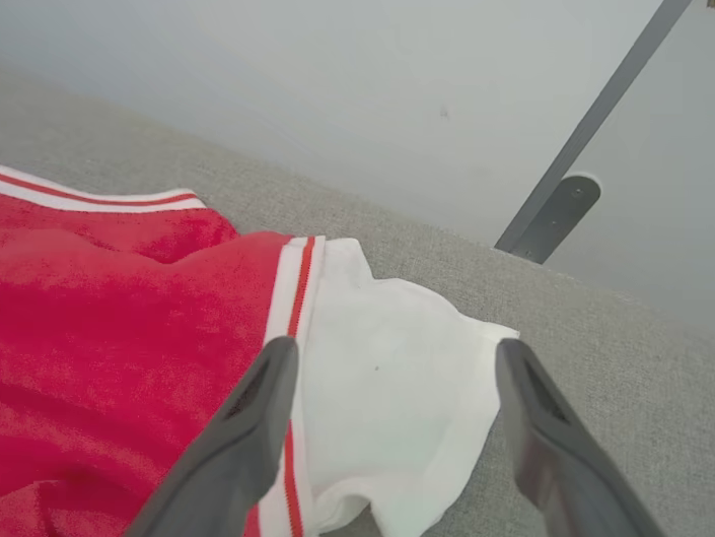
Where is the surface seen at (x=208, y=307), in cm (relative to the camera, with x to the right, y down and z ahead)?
(-6.1, 1.6, 20.8)

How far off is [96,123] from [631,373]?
1.105ft

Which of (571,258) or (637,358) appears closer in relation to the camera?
(637,358)

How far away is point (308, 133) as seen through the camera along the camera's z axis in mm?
472

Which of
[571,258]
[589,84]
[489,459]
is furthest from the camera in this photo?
[571,258]

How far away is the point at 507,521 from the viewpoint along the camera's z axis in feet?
0.630

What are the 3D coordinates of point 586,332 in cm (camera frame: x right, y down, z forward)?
(12.3, 3.4, 26.1)

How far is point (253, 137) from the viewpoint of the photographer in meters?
0.490

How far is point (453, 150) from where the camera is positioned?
445mm

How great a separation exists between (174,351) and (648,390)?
227 millimetres

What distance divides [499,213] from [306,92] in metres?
0.207

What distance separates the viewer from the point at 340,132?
0.461 m

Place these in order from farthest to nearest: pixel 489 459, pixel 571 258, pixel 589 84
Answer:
1. pixel 571 258
2. pixel 589 84
3. pixel 489 459

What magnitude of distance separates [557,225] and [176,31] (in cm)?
38.2

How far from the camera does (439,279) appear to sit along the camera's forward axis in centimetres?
27.0

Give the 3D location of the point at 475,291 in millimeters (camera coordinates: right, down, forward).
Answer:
(64, 13, 268)

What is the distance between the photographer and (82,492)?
0.177m

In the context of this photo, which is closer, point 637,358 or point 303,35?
point 637,358

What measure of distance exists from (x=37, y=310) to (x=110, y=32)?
13.18 inches

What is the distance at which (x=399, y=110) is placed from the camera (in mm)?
431

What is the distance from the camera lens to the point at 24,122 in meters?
0.306

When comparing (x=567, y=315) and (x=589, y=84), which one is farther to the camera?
(x=589, y=84)

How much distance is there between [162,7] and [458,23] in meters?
0.237
